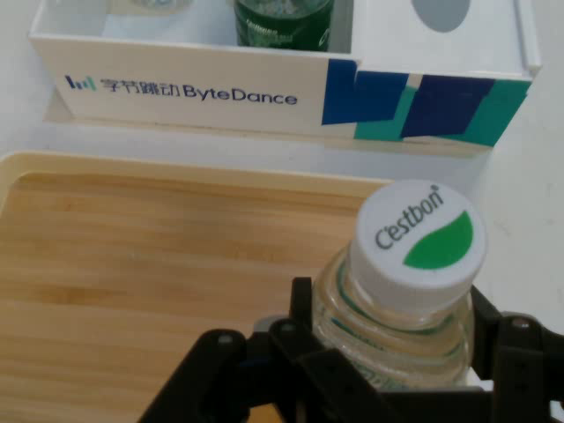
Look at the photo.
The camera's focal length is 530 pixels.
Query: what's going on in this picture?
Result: a black gripper is around a clear bottle with a white cap over a wooden tray, with a white bytedance box holding a green container behind it.
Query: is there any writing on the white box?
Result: yes, there is
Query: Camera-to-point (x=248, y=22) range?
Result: 304 millimetres
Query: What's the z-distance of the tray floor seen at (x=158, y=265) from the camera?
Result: 331 millimetres
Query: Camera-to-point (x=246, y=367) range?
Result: 130 millimetres
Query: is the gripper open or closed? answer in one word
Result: open
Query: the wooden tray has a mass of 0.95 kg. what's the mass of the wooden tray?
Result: 0.95 kg
